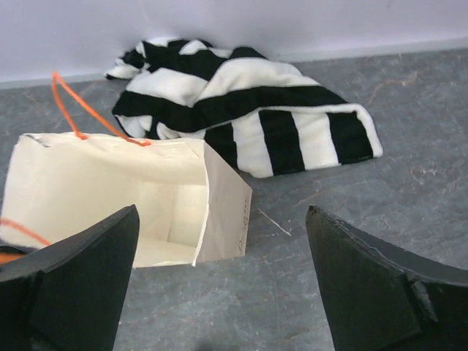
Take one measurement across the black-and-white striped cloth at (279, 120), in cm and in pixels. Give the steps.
Physical size ≈ 54.7 cm
Opposite edges: (114, 66), (381, 154)
Size in pixels = sqrt((381 - 114)^2 + (154 - 66)^2) = 281 px
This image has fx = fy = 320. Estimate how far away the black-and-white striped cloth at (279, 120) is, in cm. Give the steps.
Depth = focal length * physical size / size in pixels = 320 * 54.7 / 281 = 62.3 cm
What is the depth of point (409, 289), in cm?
6.7
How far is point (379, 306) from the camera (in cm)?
7.9
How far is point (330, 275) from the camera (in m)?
0.12
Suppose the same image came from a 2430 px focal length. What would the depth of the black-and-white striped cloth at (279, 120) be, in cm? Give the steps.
Depth = focal length * physical size / size in pixels = 2430 * 54.7 / 281 = 473.0 cm
